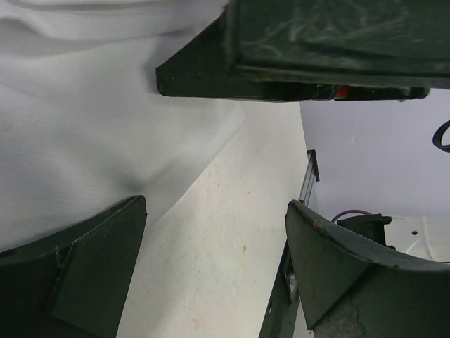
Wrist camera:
### With respect to the gripper, is the white cloth at <91, 139> located on the left or on the right? Reply in plain English.
To center on the white cloth at <91, 139>, the arm must translate left.

### how far do the fingers have to go forward to get to the white cloth at <91, 139>
Answer in millimeters. Reply in plain English.
The approach-axis offset between the TCP and the white cloth at <91, 139> is 15 millimetres.

